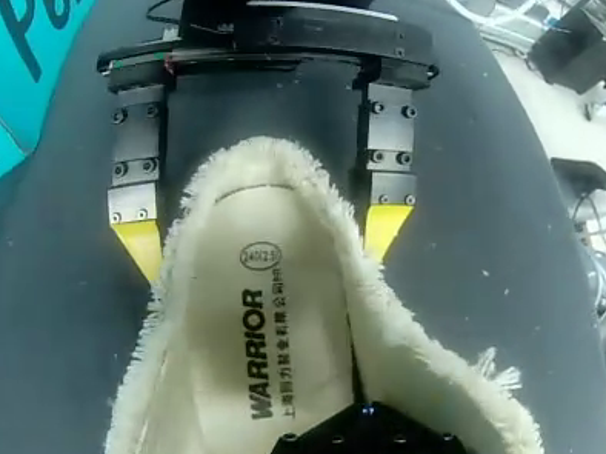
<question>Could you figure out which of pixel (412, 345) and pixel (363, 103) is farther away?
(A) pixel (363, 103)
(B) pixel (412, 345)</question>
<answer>A</answer>
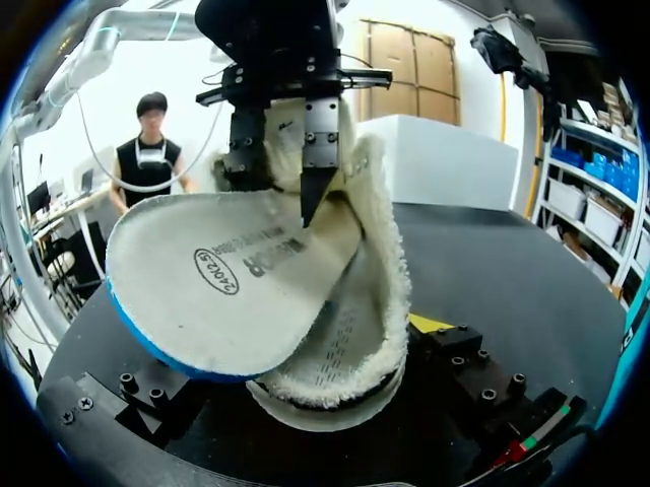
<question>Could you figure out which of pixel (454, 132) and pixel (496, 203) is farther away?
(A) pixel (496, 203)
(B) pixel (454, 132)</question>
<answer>A</answer>
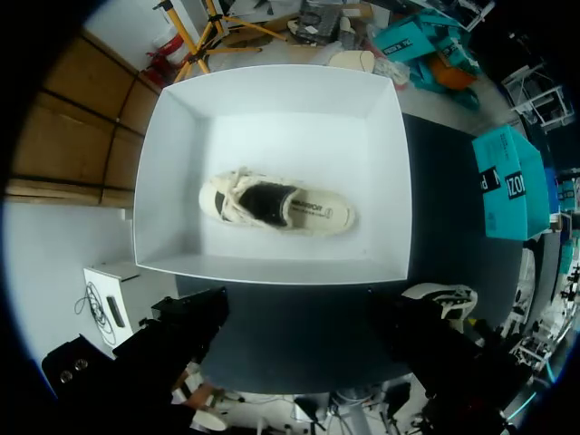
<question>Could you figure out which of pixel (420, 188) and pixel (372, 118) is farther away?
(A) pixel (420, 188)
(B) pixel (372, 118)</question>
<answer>A</answer>
